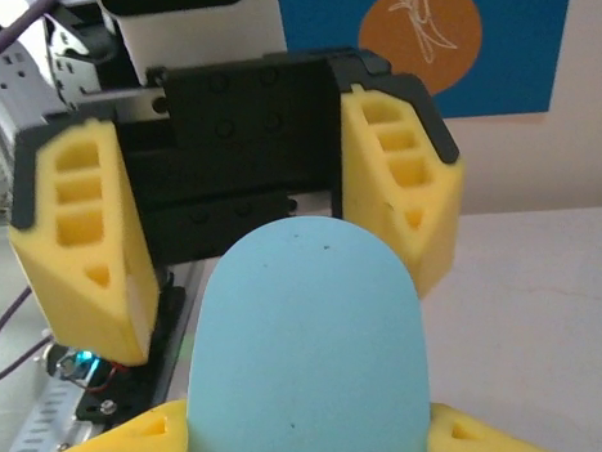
Operator: does pixel (528, 313) exceed 10 inches in distance from the camera
[a] No [b] Yes
Robot: b
Operator: How far is pixel (46, 12) from me, looking through this camera?
[a] 7.2 inches [b] 11.0 inches
Robot: b
Operator: Estimate depth: pixel (193, 381).
[a] 3.2 inches [b] 5.4 inches
Robot: a
Operator: How far back from the lens is pixel (176, 246)?
[a] 6.9 inches [b] 16.6 inches [c] 4.5 inches [d] 10.7 inches
Robot: a
Operator: Estimate the distance between the camera and pixel (546, 180).
[a] 30.7 inches [b] 15.3 inches [c] 7.6 inches
Robot: a
Operator: What's the camera depth reading for pixel (524, 183)?
[a] 44.9 inches [b] 30.8 inches
Robot: b
Operator: How far is pixel (3, 357) from where the picture was taken?
[a] 22.2 inches [b] 8.8 inches [c] 14.0 inches
Robot: a
